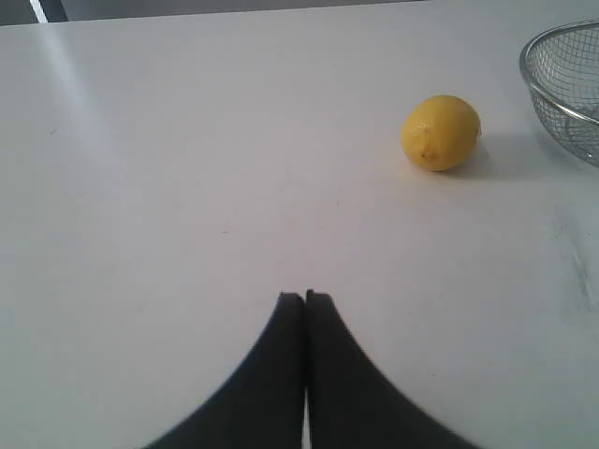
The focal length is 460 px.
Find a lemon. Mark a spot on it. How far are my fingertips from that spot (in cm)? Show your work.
Where the fingertips would meet: pixel (304, 326), depth ~ 12.0 cm
Lemon: pixel (441, 132), depth ~ 33.6 cm
Forward = object depth - fingertip depth = 33.6 - 12.0 = 21.6 cm
Right of the fingertips ~ 10.3 cm
Down from the fingertips ~ -8.4 cm
Total distance = sqrt(forward**2 + right**2 + down**2) = sqrt(21.6**2 + 10.3**2 + (-8.4)**2) = 25.4 cm
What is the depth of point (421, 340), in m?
0.26
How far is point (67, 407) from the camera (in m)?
0.23
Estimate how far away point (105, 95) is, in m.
0.49
